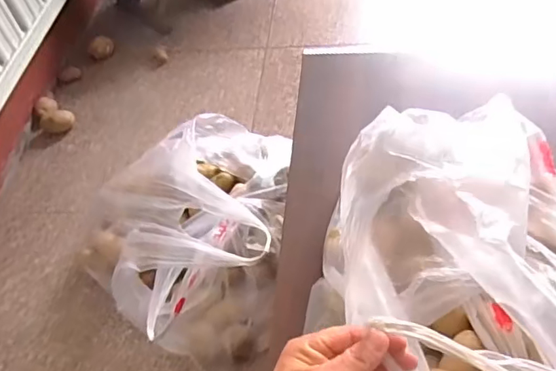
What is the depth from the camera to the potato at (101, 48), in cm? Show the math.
Edge pixels: (87, 48), (114, 48)
Actual size across the line of sight: about 7.5 cm
Size in pixels = 114 - 87 = 27 px
Focal length: about 520 px
Distance = focal length * actual size / size in pixels = 520 * 7.5 / 27 = 144.4 cm
